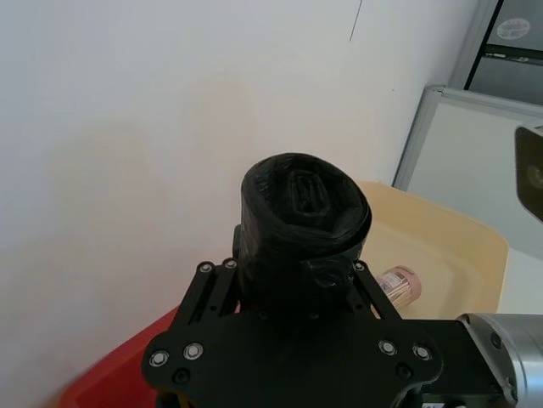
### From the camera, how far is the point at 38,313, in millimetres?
I'd estimate 203 millimetres.

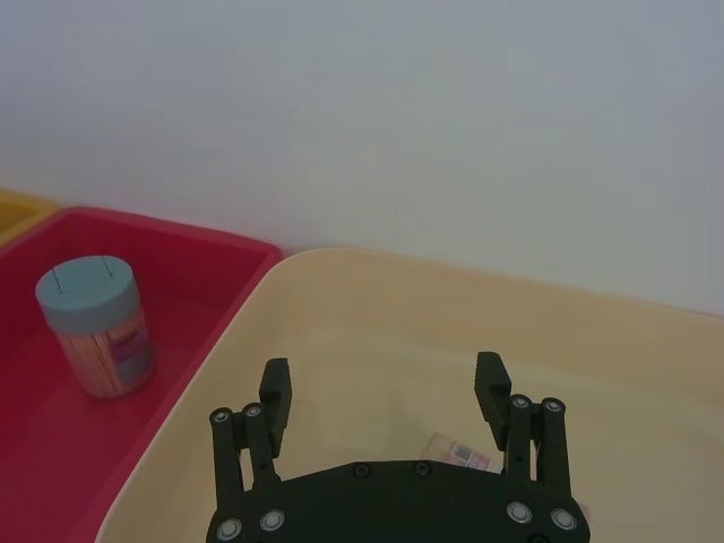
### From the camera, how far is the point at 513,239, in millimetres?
I'd estimate 294 millimetres.

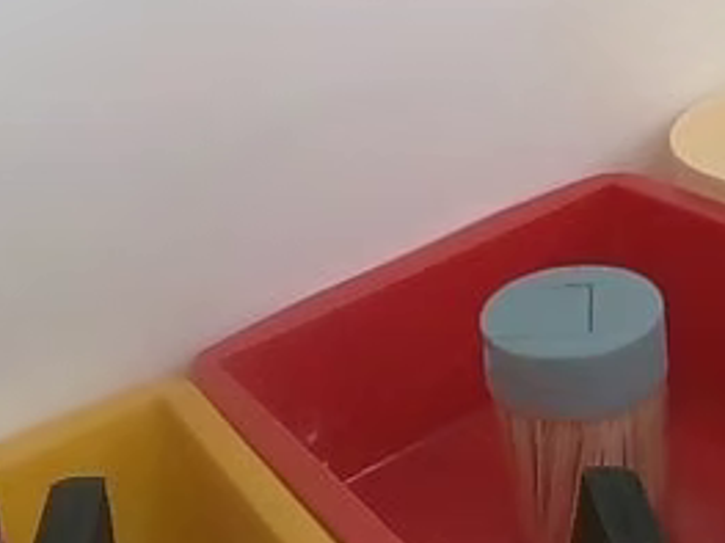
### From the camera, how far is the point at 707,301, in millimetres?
I'd estimate 397 millimetres.

